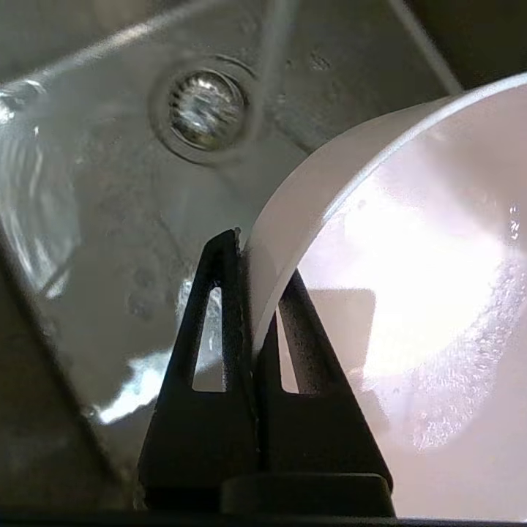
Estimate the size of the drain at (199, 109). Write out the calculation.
Actual size ≈ 9.6 cm
Opposite edges: (151, 103), (248, 115)
Apparent size = √((248 - 151)² + (115 - 103)²) = 98 px
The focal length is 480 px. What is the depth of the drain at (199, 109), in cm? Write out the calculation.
Depth = focal length · actual size / apparent size = 480 · 9.6 / 98 = 47.0 cm
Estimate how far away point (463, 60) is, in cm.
45.2
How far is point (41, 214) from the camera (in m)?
0.449
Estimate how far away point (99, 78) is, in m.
0.473
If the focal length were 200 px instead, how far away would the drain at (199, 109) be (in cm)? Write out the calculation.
Depth = focal length · actual size / apparent size = 200 · 9.6 / 98 = 19.6 cm
